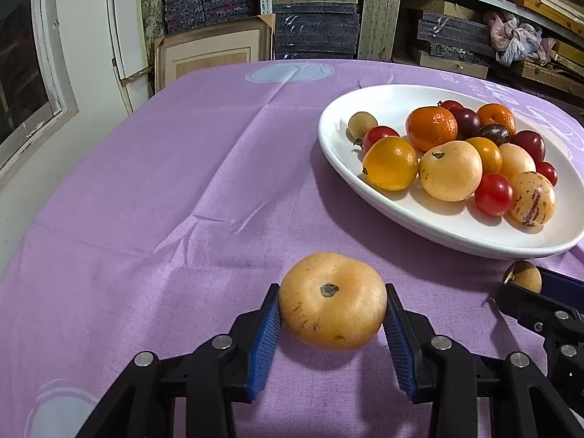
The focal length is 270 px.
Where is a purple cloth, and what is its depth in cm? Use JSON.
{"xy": [170, 232], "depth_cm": 17.4}
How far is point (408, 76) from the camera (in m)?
0.45
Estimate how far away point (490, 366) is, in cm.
6.8
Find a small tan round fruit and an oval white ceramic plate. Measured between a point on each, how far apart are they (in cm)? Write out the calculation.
Small tan round fruit: at (332, 296), depth ≈ 10.2 cm
Oval white ceramic plate: at (495, 232), depth ≈ 16.8 cm
Gap across the image ≈ 11.7 cm
Depth gap = 16.8 - 10.2 = 6.6 cm
Total distance = √(gap across the image² + depth gap²) = √(11.7² + 6.6²) = 13.4 cm
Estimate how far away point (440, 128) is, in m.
0.21
